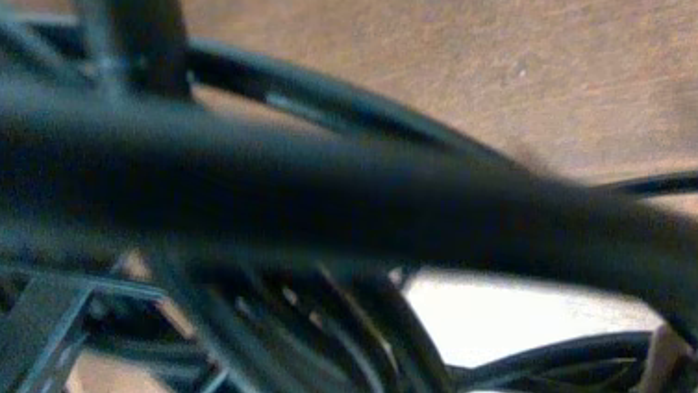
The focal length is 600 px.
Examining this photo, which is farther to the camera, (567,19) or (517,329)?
(517,329)

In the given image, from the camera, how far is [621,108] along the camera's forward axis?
0.233 metres

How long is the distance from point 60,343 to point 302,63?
0.910 ft

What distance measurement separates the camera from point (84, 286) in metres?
0.116

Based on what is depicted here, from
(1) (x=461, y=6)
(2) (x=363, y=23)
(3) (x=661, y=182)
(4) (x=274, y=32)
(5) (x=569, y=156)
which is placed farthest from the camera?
(4) (x=274, y=32)

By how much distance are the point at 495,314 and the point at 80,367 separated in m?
0.676

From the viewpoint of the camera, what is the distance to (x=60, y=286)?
0.377 ft

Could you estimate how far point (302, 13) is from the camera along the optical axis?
1.188 feet

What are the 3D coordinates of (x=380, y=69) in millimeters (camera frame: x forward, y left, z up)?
(324, -18, 68)

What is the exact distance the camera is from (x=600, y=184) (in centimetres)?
24.6

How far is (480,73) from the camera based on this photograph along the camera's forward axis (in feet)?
0.916

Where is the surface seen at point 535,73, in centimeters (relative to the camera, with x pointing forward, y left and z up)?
(25.8, -8.2, 5.4)

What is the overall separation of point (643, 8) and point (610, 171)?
65 millimetres

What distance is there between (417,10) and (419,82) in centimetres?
3.5

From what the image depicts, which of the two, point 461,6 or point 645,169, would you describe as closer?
point 645,169

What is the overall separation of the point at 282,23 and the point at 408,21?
10.3 centimetres

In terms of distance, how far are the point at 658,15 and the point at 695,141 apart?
0.162 ft

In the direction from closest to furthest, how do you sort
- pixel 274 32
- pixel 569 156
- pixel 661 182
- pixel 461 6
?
pixel 661 182 → pixel 569 156 → pixel 461 6 → pixel 274 32

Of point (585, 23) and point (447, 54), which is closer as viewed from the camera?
point (585, 23)

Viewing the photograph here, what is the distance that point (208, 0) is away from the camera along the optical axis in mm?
430

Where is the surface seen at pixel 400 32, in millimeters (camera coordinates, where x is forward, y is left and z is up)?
(310, -27, 84)

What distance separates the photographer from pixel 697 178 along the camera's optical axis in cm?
21.6

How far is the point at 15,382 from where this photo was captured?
111 millimetres
